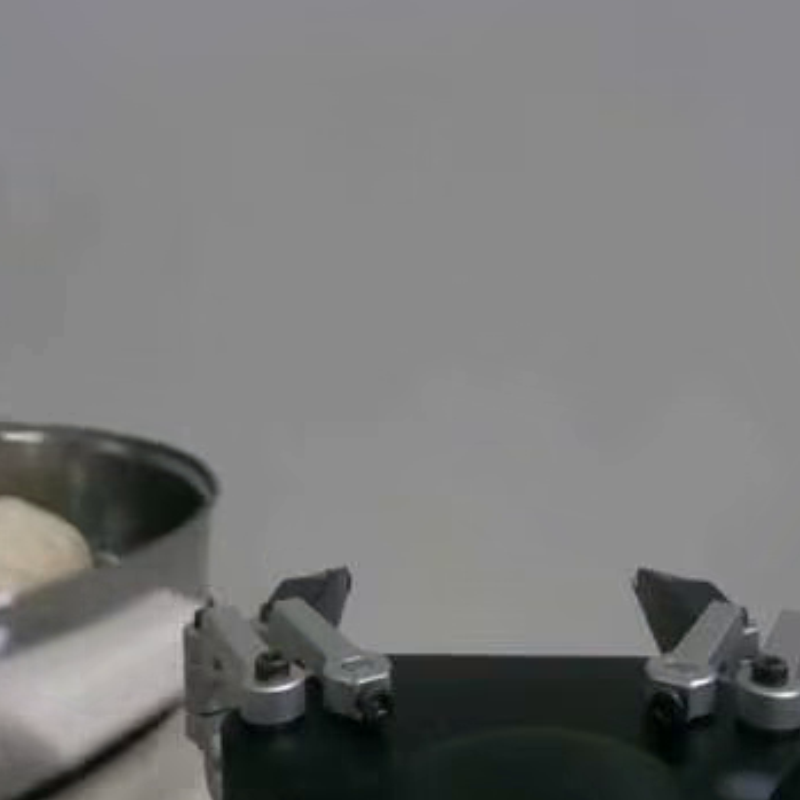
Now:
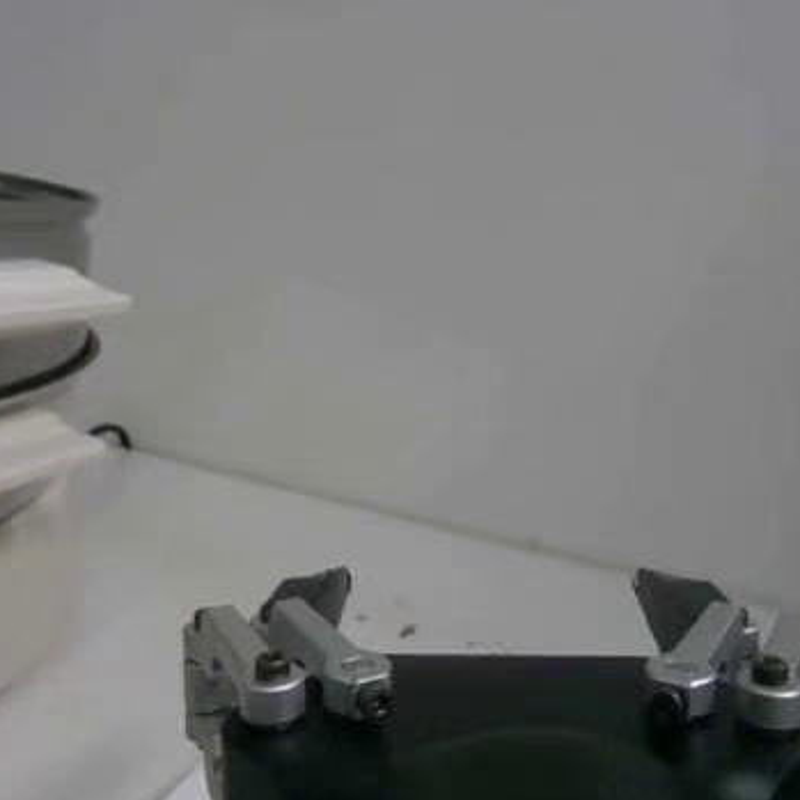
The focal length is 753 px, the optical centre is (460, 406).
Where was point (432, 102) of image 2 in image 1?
[544, 309]
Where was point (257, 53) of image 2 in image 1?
[367, 271]
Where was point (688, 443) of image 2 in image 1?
out of view
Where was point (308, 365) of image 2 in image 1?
[429, 576]
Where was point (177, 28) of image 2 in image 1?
[290, 252]
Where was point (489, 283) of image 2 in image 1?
[617, 491]
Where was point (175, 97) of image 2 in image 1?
[289, 316]
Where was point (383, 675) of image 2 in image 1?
on the gripper
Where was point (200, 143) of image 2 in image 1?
[314, 358]
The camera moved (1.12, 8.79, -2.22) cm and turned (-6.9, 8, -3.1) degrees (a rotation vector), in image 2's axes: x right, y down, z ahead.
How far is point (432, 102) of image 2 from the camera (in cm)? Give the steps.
Match in image 1: (544, 309)
Lens distortion: small
Corrected for the turn = (544, 309) rotated by (6.9, -8, 3.1) degrees = (447, 218)
Parallax in y = 218 − 102 = 116 px
Pixels from centre = 218 − 406 = -188 px
Depth = (focal length × move down − pixels from centre × move ahead) ÷ parallax = (753 × 8.79 − (-188) × (-2.22)) ÷ 116 = (6618.87 − 417.36) ÷ 116 = 6201.51 ÷ 116 = 53.5 cm
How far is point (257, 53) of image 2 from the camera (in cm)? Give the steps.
Match in image 1: (367, 271)
Lens distortion: small
Corrected for the turn = (367, 271) rotated by (6.9, -8, 3.1) degrees = (264, 161)
Parallax in y = 161 − 53 = 108 px
Pixels from centre = 161 − 406 = -245 px
Depth = (focal length × move down − pixels from centre × move ahead) ÷ parallax = (753 × 8.79 − (-245) × (-2.22)) ÷ 108 = (6618.87 − 543.9) ÷ 108 = 6074.97 ÷ 108 = 56.2 cm
